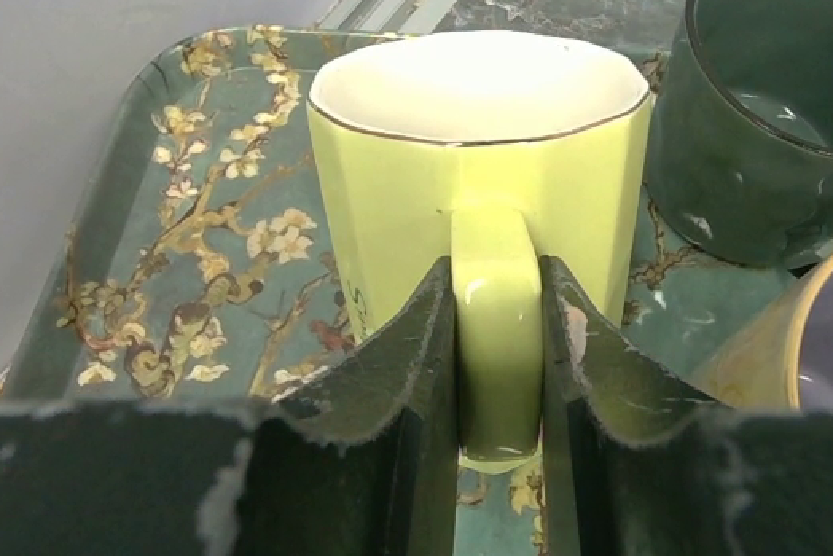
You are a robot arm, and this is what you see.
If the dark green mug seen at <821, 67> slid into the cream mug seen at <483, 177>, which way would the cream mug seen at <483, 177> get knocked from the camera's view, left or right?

Left.

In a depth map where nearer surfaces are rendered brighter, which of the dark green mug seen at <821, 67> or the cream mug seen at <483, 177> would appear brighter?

The cream mug.

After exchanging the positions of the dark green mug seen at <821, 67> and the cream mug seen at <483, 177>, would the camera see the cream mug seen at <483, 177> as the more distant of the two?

Yes.

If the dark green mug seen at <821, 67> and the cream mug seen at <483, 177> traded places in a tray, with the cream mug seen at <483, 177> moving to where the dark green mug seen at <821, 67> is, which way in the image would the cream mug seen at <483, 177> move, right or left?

Right.

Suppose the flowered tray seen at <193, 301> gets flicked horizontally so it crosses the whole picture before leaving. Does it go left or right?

Right.

